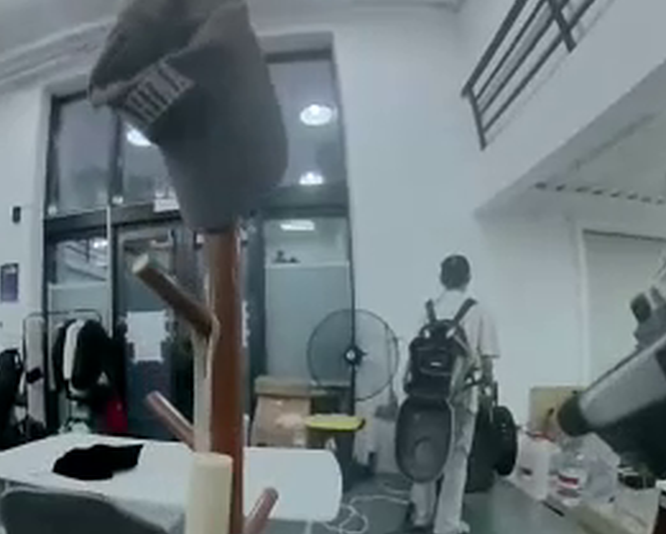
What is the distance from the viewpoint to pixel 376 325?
11.562 feet

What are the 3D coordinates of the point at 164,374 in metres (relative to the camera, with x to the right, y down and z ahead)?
(-1.658, 1.060, 3.478)

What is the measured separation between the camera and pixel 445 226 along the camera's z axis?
12.054ft

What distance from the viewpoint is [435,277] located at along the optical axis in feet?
11.781

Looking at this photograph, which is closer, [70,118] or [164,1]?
[164,1]

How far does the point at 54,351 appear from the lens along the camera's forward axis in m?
3.074

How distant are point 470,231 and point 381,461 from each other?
220.4 centimetres

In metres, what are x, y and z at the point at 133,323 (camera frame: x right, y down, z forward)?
(-2.026, 0.537, 3.558)

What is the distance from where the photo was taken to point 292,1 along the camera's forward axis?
3.848 m

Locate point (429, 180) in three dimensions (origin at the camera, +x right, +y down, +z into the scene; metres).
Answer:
(0.900, -0.799, 3.742)

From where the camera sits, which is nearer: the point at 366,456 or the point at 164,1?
the point at 164,1

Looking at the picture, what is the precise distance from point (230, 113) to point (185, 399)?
3.738 meters

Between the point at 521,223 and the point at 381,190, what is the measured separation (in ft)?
4.390

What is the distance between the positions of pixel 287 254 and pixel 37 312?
2.776m

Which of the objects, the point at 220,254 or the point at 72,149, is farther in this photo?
the point at 72,149

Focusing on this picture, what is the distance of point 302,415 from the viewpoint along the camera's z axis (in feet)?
10.106

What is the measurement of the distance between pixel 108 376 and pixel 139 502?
2.932 metres

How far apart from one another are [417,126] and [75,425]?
4.472 m

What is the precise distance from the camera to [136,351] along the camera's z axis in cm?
349.6

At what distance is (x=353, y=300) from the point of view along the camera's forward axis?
3.605 m

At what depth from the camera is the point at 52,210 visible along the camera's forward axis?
3698 mm
